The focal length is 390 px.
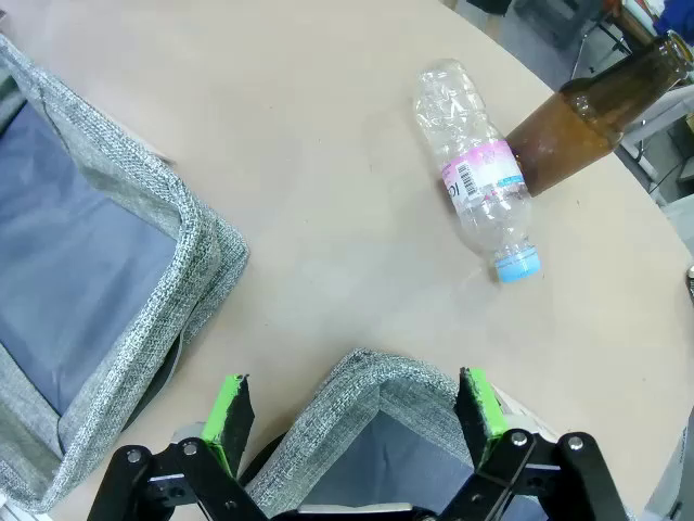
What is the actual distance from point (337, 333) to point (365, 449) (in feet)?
0.28

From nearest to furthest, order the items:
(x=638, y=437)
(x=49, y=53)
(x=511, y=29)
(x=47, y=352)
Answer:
(x=47, y=352) → (x=49, y=53) → (x=638, y=437) → (x=511, y=29)

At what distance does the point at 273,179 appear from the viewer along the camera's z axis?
0.28m

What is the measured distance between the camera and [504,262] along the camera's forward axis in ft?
0.87

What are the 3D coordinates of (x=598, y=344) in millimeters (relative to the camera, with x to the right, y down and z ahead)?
(226, 70, 297)

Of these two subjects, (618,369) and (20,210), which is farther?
(618,369)

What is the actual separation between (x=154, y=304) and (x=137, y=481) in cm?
8.8

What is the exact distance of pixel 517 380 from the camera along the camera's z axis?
0.28m

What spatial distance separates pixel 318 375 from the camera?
25.9cm

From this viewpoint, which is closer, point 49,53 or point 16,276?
point 16,276

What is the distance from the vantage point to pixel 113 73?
269mm

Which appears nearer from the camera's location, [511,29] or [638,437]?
[638,437]

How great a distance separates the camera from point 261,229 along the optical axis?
0.27 meters

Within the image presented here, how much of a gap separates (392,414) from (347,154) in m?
0.19

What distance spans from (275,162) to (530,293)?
0.739 ft

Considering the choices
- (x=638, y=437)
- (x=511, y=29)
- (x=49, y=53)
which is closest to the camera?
(x=49, y=53)

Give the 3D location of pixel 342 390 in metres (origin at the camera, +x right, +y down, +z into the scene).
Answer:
(-0.002, 0.058, 0.177)

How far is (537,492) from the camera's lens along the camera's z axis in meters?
0.09

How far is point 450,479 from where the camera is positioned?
25.5cm

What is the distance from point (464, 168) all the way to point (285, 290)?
0.15 m

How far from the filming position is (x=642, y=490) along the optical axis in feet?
0.93

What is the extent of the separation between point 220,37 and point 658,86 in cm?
33.3

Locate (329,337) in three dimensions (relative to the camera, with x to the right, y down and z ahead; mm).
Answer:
(-13, 48, 264)
